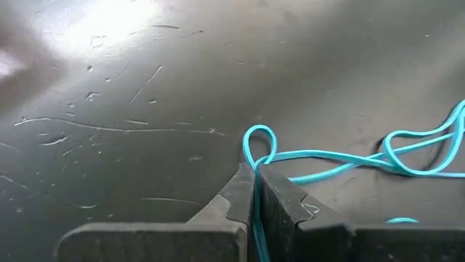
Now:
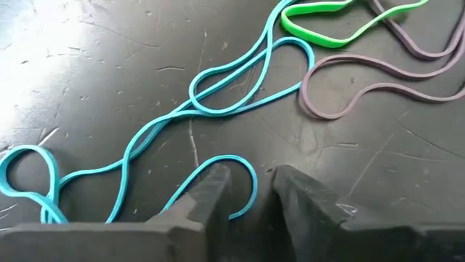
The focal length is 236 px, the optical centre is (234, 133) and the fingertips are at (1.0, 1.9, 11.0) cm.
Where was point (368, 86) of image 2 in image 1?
out of view
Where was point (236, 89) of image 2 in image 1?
[421, 157]
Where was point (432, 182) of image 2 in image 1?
out of view
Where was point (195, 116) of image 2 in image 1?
[381, 168]
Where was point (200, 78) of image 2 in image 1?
[393, 135]
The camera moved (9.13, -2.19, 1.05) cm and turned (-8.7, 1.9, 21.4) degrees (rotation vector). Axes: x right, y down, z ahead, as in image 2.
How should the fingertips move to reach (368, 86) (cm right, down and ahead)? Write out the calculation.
In image 1: out of view, so can't triangulate
Depth by eye ~ 11.6 cm
Right of the camera = (x - centre x) * depth / focal length = (368 - 234) * 11.6 / 236 = 6.6 cm
Down from the camera = (y - centre y) * depth / focal length = (86 - 133) * 11.6 / 236 = -2.3 cm
From the fingertips = (right, down, depth) - fingertips = (6.6, -2.3, 11.6) - (1.0, 1.9, 11.0) = (5.6, -4.2, 0.6) cm
Between the fingers? no
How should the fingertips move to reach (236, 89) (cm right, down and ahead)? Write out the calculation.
In image 1: (421, 157)
Lens distortion: small
Without the rotation = (421, 157) rotated by (8.7, -1.9, -21.4) degrees = (401, 54)
Parallax in x = 401 - 236 = 165 px
Pixels from centre = 401 - 234 = 167 px
Depth = (focal length * move right - pixels from centre * move ahead) / parallax = (236 * 9.13 - 167 * 1.05) / 165 = (2154.68 - 175.35) / 165 = 1979.33 / 165 = 12.0 cm
Right of the camera = (x - centre x) * depth / focal length = (236 - 234) * 12.0 / 236 = 0.1 cm
Down from the camera = (y - centre y) * depth / focal length = (89 - 133) * 12.0 / 236 = -2.2 cm
From the fingertips = (right, down, depth) - fingertips = (0.1, -2.2, 12.0) - (1.0, 1.9, 11.0) = (-0.9, -4.1, 1.0) cm
Between the fingers? no
